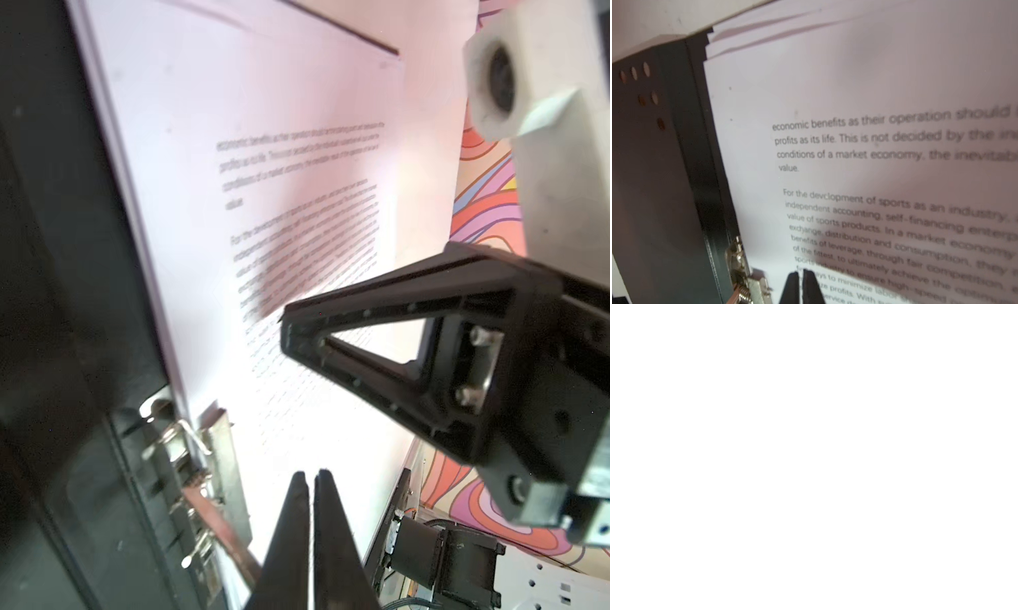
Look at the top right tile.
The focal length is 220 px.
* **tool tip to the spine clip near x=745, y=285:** 0.064 meters
